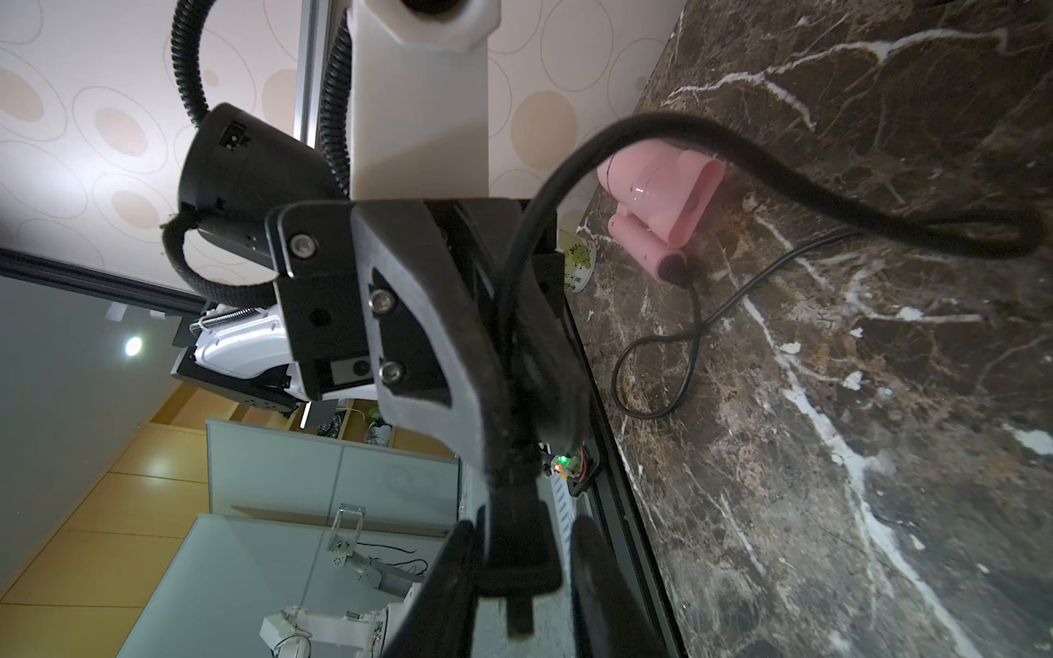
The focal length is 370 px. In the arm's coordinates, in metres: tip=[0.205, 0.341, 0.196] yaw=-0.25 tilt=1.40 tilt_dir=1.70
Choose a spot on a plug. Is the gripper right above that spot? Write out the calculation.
Plug: at (515, 561)
Going straight down, the gripper lands at: (936, 587)
Error right in the image ≈ 0.014 m (measured parallel to the ground, though from here the point appears left of the landing spot)
Error up in the image ≈ -0.008 m (measured parallel to the ground, though from here the point appears above the landing spot)
Image right, in the arm's axes = (cos(yaw), sin(yaw)) = (cos(-0.25), sin(-0.25)) = (0.969, -0.247)
Image up, in the arm's axes = (-sin(yaw), cos(yaw)) = (0.247, 0.969)
Move = error right × image right + error up × image up = 0.014 × (0.969, -0.247) + (-0.008) × (0.247, 0.969) = (0.012, -0.011) m
New position = tip + move = (0.205, 0.341) + (0.012, -0.011) = (0.217, 0.330) m
Length of the move = √(0.012² + (-0.011)²) = 0.016 m
Lined up (within 0.02 m)? 0.016 < 0.02, so yes
